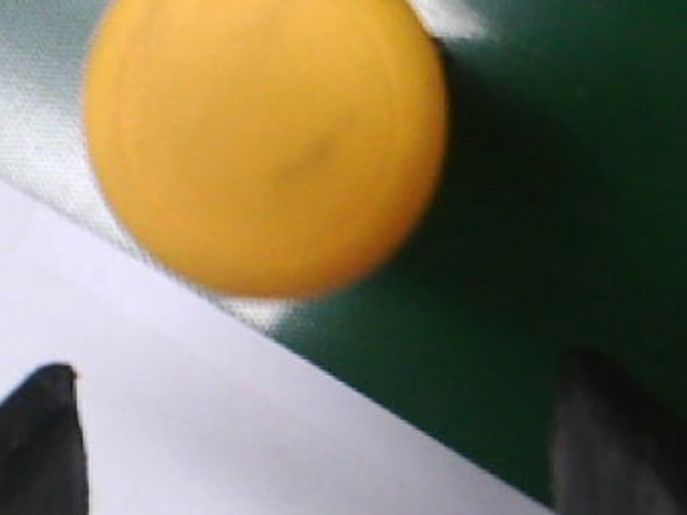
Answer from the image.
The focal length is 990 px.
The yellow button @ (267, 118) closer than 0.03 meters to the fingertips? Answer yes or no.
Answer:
No
